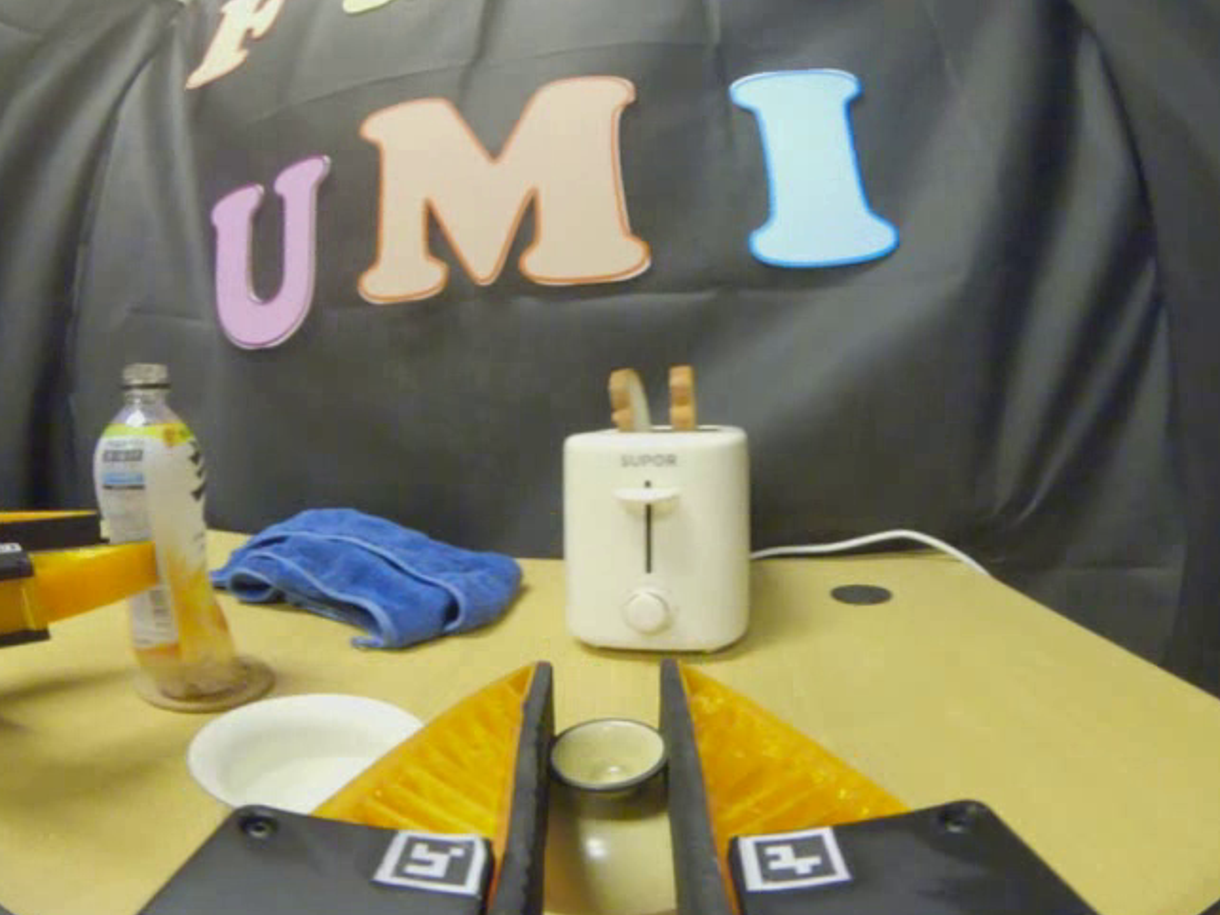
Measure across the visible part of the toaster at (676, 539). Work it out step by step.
True size ≈ 13.0 cm
Edges: (564, 539), (748, 539)
Size in pixels = 748 − 564 = 184 px
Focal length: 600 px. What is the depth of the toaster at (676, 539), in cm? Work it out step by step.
Distance = focal length × true size / size in pixels = 600 × 13.0 / 184 = 42.4 cm
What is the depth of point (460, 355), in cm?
75.5
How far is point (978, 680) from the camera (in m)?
0.30
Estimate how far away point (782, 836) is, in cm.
6.4
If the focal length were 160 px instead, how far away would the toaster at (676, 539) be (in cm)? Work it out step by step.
Distance = focal length × true size / size in pixels = 160 × 13.0 / 184 = 11.3 cm
